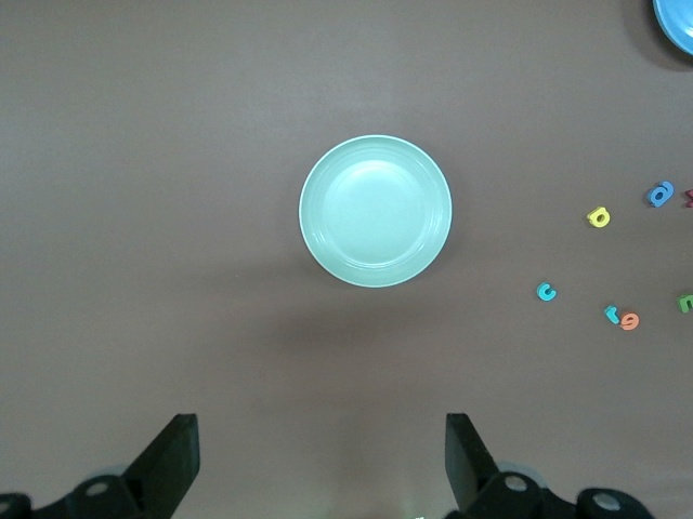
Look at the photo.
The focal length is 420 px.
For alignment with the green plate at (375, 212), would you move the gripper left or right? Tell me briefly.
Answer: Measured against the claw, the green plate at (375, 212) lies right.
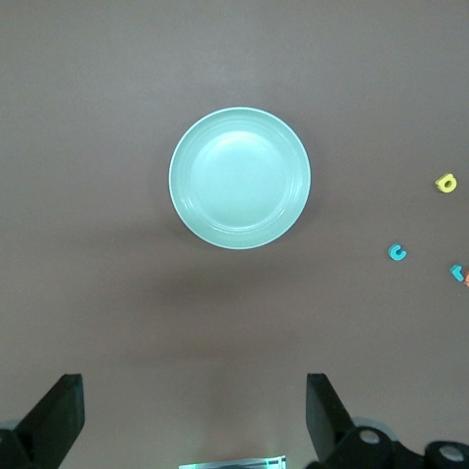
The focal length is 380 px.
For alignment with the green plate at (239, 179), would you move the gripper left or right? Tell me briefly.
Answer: Measured against the claw, the green plate at (239, 179) lies right.
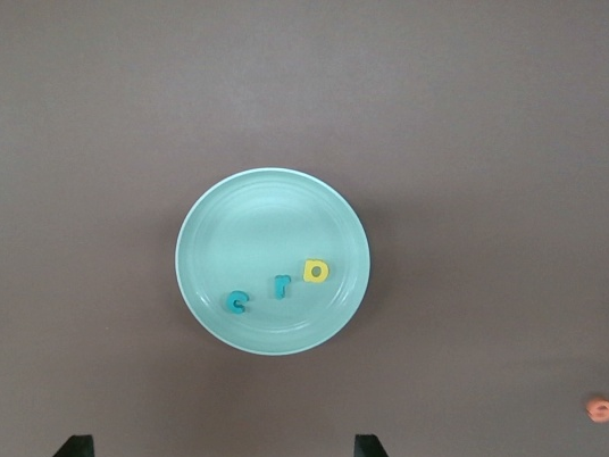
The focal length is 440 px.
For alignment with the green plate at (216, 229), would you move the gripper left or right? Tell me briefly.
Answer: Measured against the claw, the green plate at (216, 229) lies left.
